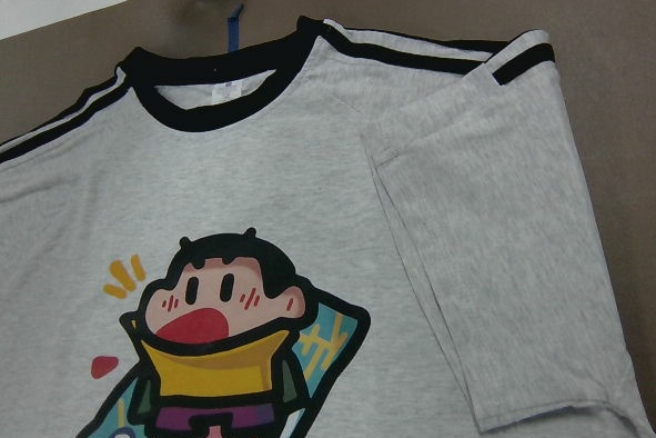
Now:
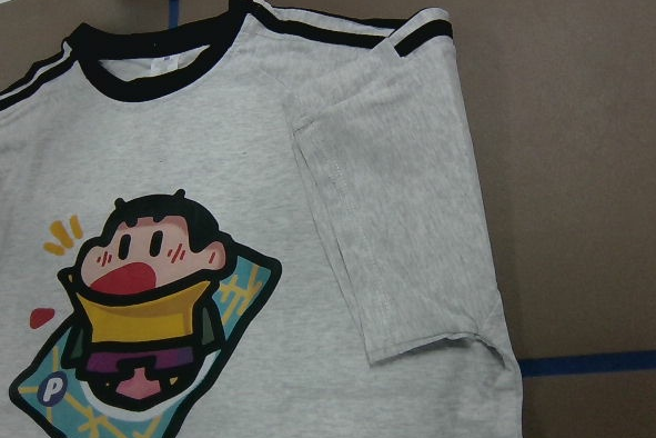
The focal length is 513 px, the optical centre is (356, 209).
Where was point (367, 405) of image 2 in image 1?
out of view
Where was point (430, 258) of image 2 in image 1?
[543, 312]
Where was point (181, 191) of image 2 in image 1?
[252, 230]
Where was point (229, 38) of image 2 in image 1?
[298, 63]
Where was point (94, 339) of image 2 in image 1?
[163, 392]
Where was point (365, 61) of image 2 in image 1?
[458, 89]
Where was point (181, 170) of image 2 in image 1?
[251, 207]
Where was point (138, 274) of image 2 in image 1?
[208, 320]
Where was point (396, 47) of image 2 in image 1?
[495, 74]
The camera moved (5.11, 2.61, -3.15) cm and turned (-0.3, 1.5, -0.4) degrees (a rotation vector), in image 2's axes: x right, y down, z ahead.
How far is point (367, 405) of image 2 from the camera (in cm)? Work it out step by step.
Match in image 1: out of view, so can't triangulate
Depth ≈ 31.0 cm
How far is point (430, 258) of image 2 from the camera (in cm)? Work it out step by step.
Match in image 1: (543, 312)
Lens distortion: small
With the camera's turn undone = (543, 312) rotated by (0.3, -1.5, 0.4) degrees = (527, 310)
Disparity in x = 527 - 430 = 97 px
Pixels from centre = 527 - 356 = 171 px
Depth = (focal length * move right - pixels from centre * move ahead) / disparity = (513 * 5.11 - 171 * (-3.15)) / 97 = (2621.43 - (-538.65)) / 97 = 3160.08 / 97 = 32.6 cm
